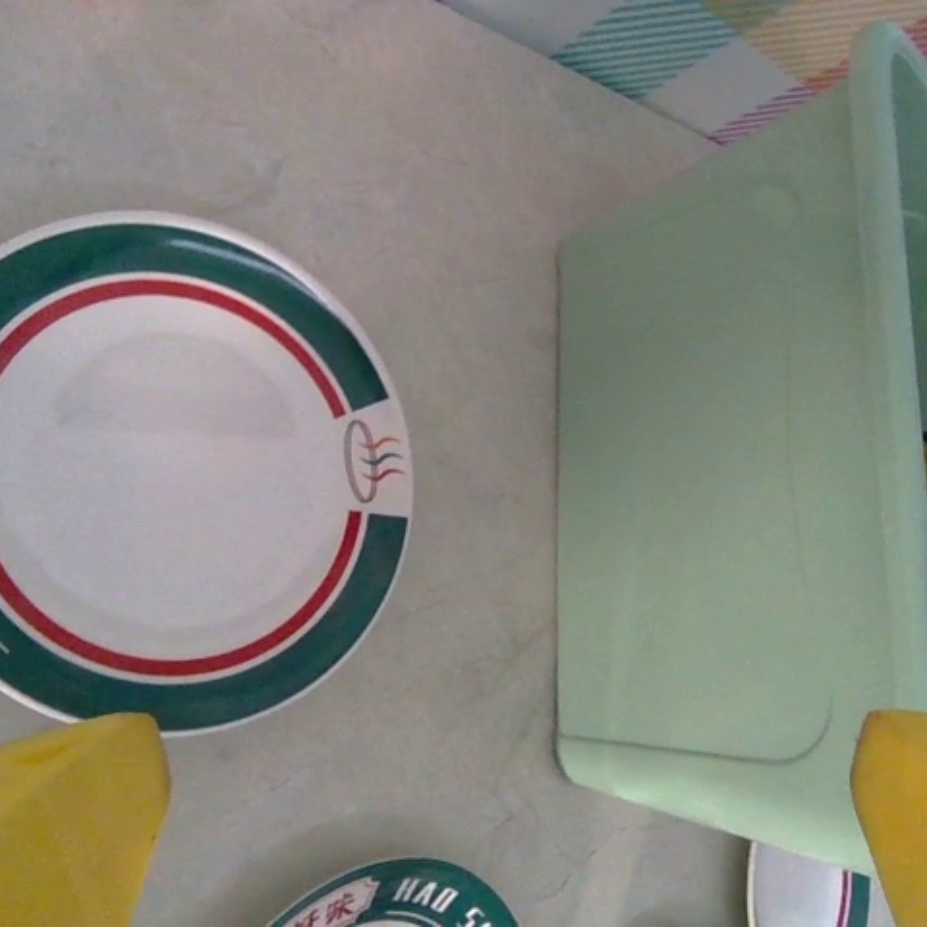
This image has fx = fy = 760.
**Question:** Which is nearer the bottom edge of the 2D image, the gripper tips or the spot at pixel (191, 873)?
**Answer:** The spot at pixel (191, 873).

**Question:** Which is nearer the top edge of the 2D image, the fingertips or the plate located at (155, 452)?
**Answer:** The plate located at (155, 452).

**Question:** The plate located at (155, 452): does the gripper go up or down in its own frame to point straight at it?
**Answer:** Down.

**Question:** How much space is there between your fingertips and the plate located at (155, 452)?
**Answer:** About 8.7 inches.

